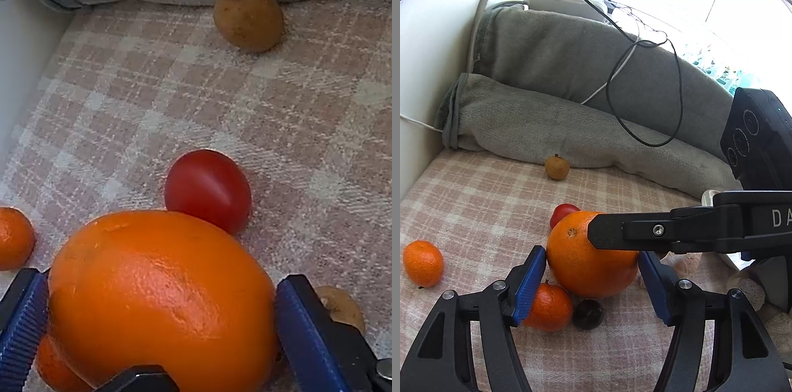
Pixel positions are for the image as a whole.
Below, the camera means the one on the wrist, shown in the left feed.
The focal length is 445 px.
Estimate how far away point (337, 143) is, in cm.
14.8
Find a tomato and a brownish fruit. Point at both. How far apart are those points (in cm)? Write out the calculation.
Tomato: pixel (209, 189), depth ~ 15.1 cm
Brownish fruit: pixel (249, 19), depth ~ 16.8 cm
Difference in the image plane ~ 6.9 cm
Depth difference = 16.8 - 15.1 = 1.7 cm
Total distance = sqrt(difference in the image plane**2 + depth difference**2) = sqrt(6.9**2 + 1.7**2) = 7.1 cm
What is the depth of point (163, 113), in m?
0.210
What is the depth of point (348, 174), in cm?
14.1
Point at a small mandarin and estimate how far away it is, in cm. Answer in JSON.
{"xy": [3, 238], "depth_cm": 22.8}
